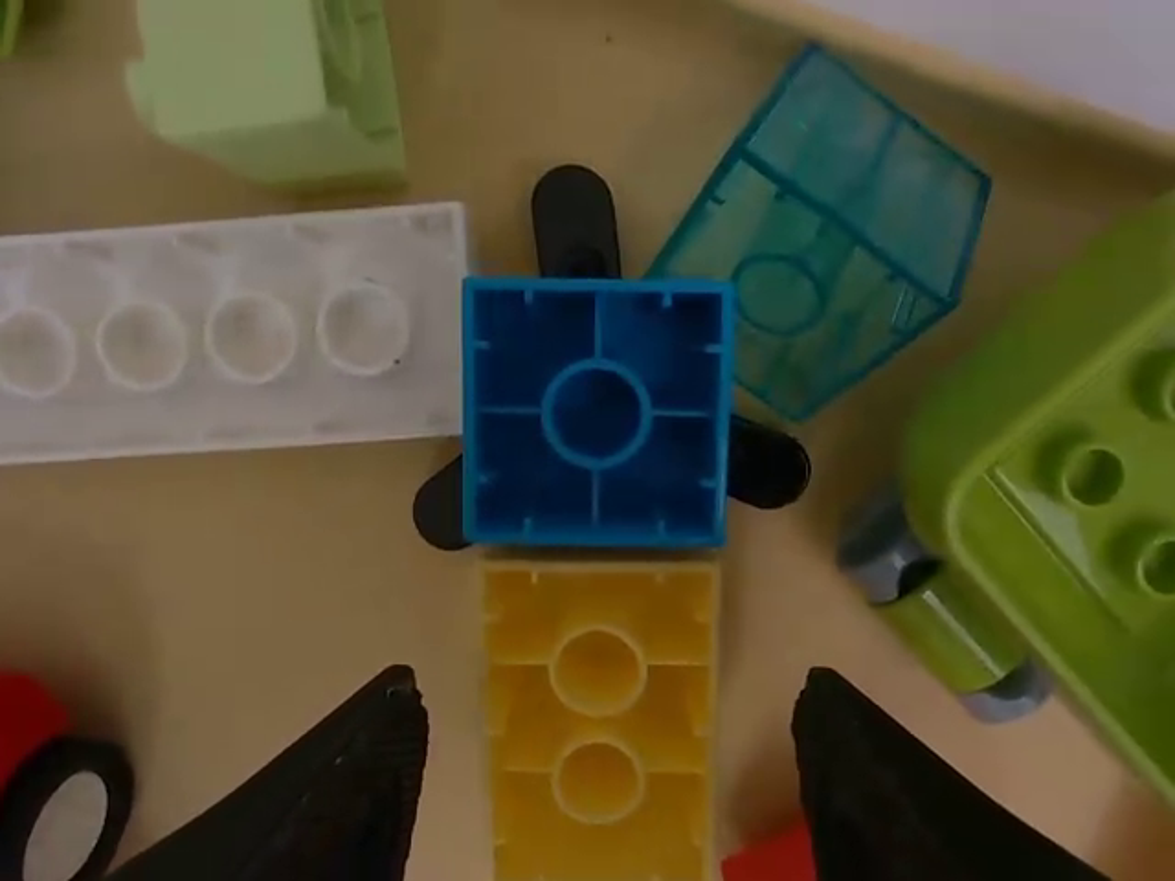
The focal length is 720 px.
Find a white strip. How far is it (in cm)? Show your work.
Pixel: (239, 331)
Opposite edges: (223, 223), (240, 448)
Apparent size = √((240 - 223)² + (448 - 223)²) = 226 px
Actual size ≈ 3.2 cm
Depth = focal length · actual size / apparent size = 720 · 3.2 / 226 = 10.2 cm
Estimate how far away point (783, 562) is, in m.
0.115
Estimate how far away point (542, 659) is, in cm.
9.2
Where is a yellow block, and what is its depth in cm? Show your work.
Pixel: (599, 716)
Opposite edges: (487, 719), (711, 719)
Apparent size = 711 - 487 = 224 px
Actual size ≈ 3.0 cm
Depth = focal length · actual size / apparent size = 720 · 3.0 / 224 = 9.6 cm
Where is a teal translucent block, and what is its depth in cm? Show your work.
Pixel: (825, 232)
Opposite edges: (716, 166), (926, 330)
Apparent size = √((926 - 716)² + (330 - 166)²) = 266 px
Actual size ≈ 3.2 cm
Depth = focal length · actual size / apparent size = 720 · 3.2 / 266 = 8.7 cm
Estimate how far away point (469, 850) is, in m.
0.125
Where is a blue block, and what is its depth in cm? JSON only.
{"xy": [595, 412], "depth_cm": 9.0}
